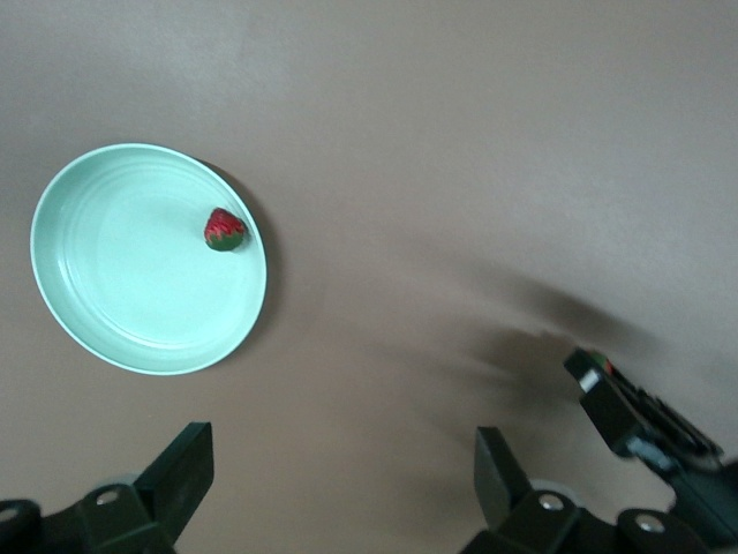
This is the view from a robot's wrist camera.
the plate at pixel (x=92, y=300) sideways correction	24 cm left
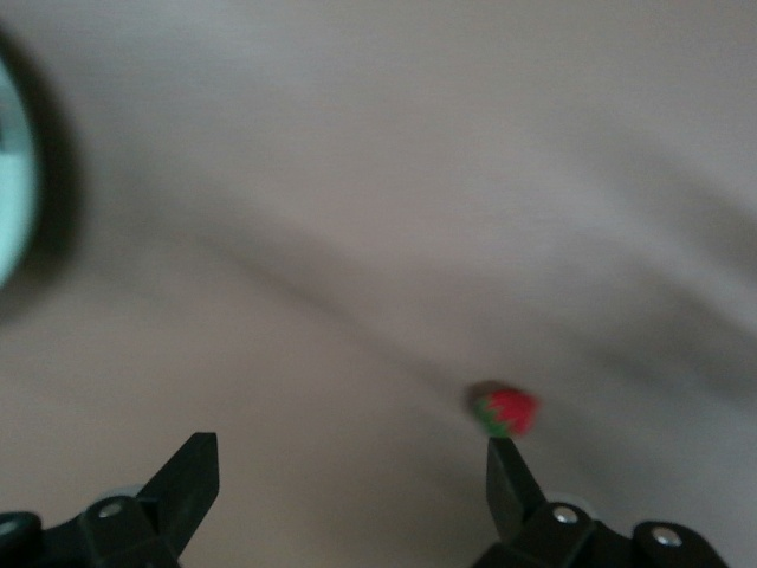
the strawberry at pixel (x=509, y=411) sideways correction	8 cm right
